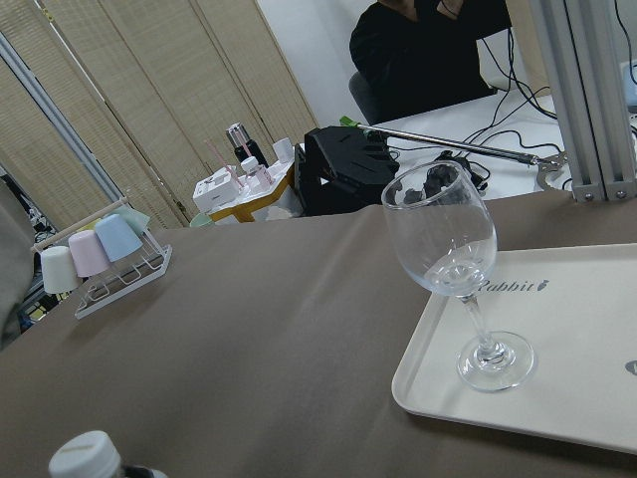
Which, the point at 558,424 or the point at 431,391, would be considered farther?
the point at 431,391

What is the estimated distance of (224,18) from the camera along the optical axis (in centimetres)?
227.9

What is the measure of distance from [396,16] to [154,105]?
1089 mm

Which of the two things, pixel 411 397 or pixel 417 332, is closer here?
pixel 411 397

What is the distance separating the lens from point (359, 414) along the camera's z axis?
0.45m

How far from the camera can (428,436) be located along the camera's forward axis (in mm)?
397

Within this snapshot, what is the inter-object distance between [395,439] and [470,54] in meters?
1.39

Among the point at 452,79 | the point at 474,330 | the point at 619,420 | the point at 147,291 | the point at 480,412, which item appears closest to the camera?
the point at 619,420

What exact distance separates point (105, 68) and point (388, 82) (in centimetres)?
107.9

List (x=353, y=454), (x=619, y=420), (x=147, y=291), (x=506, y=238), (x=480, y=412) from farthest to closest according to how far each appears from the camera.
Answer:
1. (x=147, y=291)
2. (x=506, y=238)
3. (x=353, y=454)
4. (x=480, y=412)
5. (x=619, y=420)

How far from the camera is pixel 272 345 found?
61.2cm

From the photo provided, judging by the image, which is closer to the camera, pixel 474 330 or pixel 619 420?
pixel 619 420

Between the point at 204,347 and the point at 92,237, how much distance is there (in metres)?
0.44

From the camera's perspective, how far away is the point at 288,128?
101.05 inches

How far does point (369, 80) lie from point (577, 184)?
1073 mm

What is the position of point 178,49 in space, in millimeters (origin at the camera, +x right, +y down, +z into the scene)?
(-641, -855, 2089)

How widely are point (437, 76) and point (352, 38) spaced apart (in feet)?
1.01

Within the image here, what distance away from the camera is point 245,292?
0.77 m

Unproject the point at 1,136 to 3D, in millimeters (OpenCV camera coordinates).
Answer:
(-1083, -342, 1559)

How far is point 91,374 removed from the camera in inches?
30.90

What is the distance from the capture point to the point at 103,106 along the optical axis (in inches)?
66.37

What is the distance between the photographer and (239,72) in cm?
233.5

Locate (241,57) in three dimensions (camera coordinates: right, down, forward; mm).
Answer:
(-400, -920, 2349)
